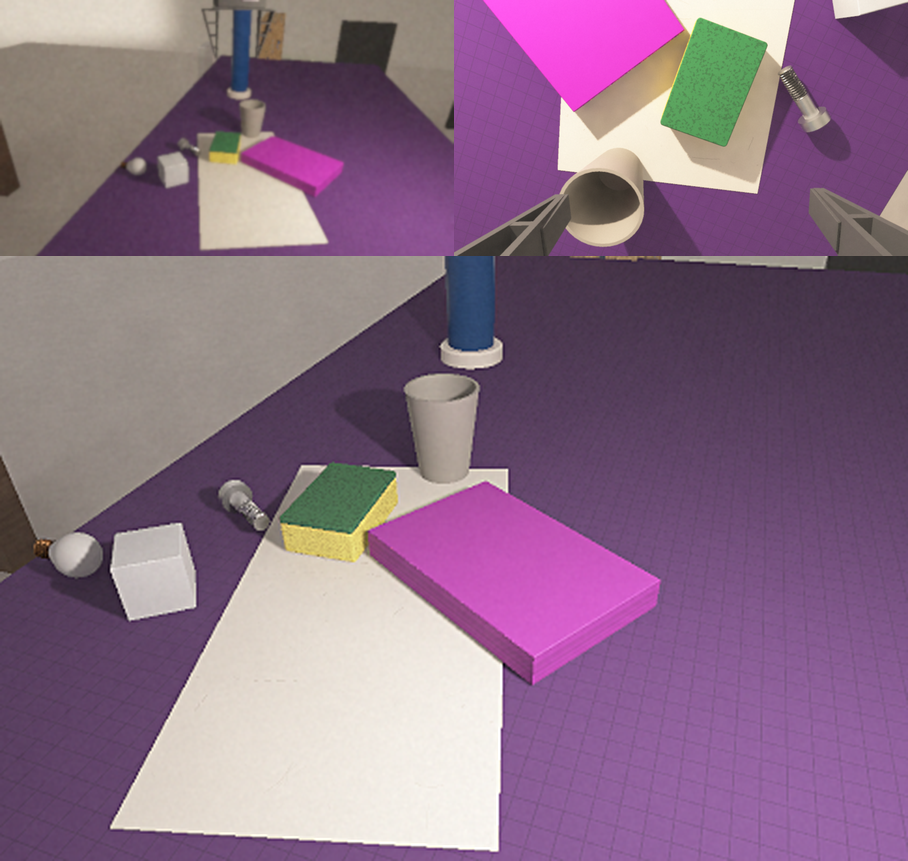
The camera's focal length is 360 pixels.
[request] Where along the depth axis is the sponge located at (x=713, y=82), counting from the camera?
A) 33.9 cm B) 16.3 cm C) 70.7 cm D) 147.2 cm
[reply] A
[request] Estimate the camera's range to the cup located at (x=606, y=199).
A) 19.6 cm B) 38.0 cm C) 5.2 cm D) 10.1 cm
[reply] B
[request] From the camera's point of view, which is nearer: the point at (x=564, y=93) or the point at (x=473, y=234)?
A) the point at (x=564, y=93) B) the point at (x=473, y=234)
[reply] A
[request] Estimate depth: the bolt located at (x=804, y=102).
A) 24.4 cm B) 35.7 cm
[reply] B
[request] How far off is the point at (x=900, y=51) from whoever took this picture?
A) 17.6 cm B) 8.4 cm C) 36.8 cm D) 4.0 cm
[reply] C
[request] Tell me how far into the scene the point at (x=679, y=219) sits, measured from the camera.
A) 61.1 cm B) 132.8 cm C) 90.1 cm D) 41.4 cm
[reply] D
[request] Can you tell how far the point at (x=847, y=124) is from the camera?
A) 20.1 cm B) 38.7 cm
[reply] B
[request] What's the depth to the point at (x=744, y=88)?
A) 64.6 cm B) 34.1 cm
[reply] B
